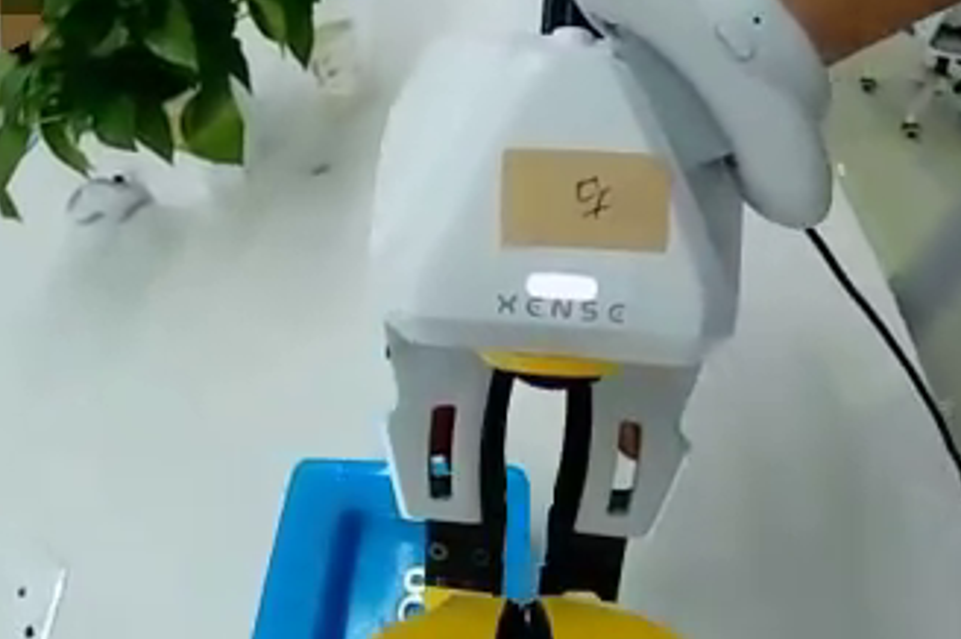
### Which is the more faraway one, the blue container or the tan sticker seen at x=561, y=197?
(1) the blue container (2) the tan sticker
1

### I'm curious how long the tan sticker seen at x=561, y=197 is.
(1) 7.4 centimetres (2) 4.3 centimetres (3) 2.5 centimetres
3

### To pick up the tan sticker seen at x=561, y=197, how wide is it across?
1.5 centimetres.

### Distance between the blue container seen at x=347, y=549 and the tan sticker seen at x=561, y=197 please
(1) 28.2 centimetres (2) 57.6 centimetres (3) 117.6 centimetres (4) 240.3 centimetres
1

